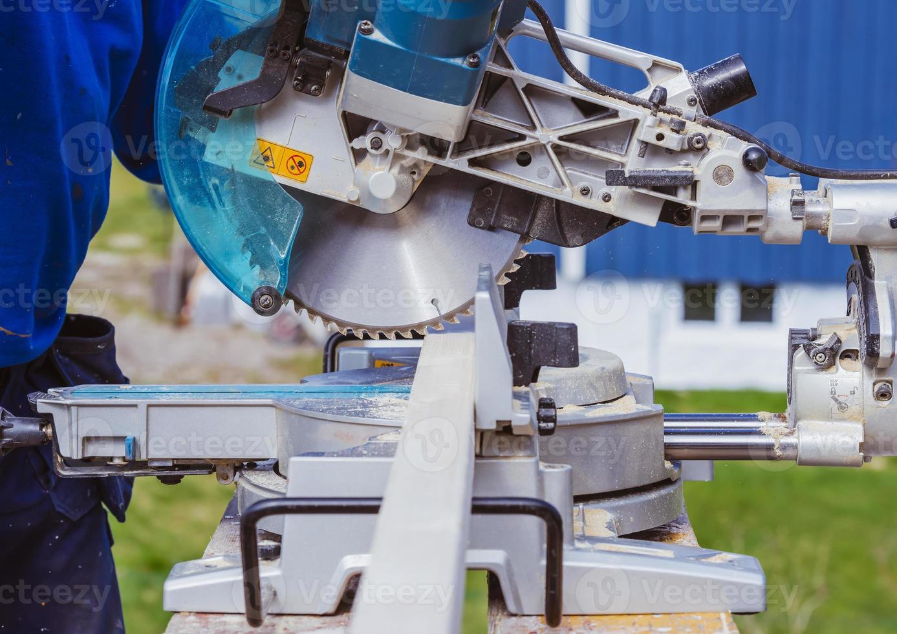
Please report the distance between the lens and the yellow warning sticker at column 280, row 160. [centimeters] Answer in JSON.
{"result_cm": 134.2}
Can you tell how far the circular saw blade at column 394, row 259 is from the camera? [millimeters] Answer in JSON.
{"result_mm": 1369}
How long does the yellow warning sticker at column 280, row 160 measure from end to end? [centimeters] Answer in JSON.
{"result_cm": 5.5}
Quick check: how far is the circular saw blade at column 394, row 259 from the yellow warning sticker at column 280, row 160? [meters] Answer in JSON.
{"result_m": 0.136}
